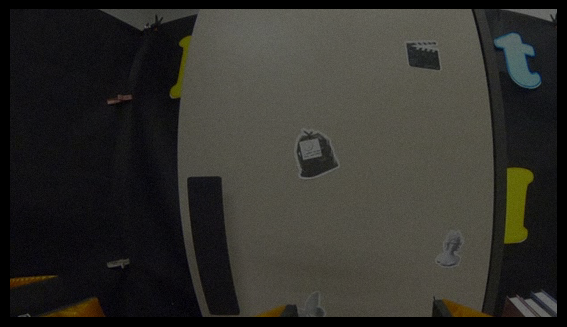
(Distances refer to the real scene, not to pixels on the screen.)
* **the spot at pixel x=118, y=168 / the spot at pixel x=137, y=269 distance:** 21 cm.
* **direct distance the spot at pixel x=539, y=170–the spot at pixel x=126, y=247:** 63 cm.
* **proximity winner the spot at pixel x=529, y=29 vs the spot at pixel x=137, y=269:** The spot at pixel x=529, y=29.
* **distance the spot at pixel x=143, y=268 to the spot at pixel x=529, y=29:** 71 cm.
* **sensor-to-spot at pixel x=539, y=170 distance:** 19 cm.
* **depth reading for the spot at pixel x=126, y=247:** 47 cm.
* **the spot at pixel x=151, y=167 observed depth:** 45 cm.
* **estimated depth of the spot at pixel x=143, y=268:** 46 cm.
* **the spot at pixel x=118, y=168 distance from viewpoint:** 46 cm.
